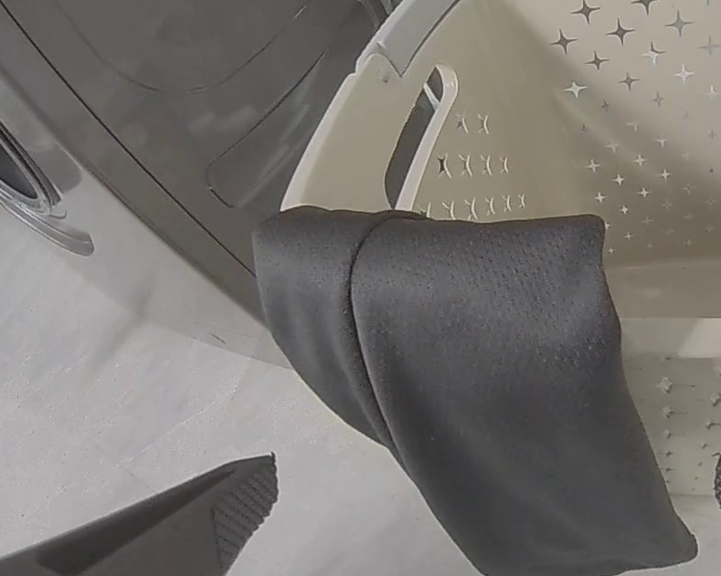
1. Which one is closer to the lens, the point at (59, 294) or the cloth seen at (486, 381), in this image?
the cloth seen at (486, 381)
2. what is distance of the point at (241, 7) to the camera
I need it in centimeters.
38.3 centimeters
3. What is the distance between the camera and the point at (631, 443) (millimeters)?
117 millimeters
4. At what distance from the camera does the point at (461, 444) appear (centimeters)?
13.7 centimeters
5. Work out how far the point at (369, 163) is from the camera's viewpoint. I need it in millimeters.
209 millimeters
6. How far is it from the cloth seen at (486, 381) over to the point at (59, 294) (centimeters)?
136.2 centimeters
